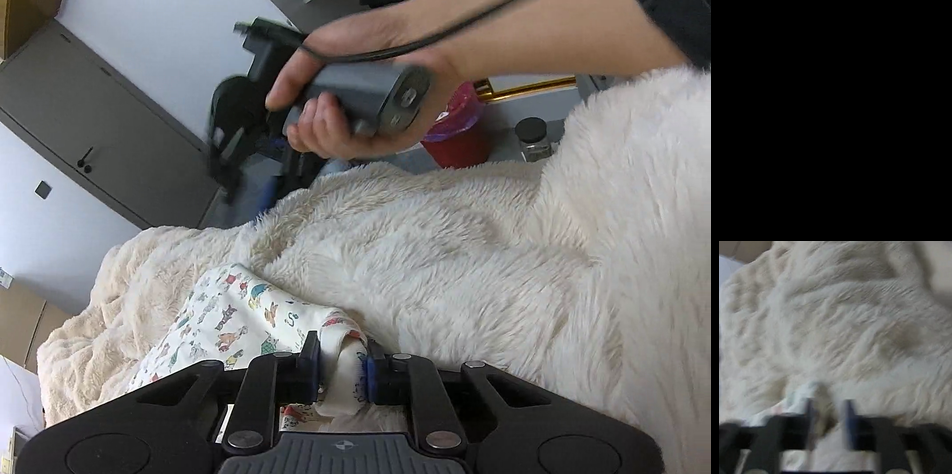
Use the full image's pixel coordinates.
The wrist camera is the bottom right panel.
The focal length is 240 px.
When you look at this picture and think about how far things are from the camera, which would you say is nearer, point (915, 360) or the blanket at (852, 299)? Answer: point (915, 360)
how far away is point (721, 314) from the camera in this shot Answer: 63.6 centimetres
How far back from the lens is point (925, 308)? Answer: 20.2 centimetres
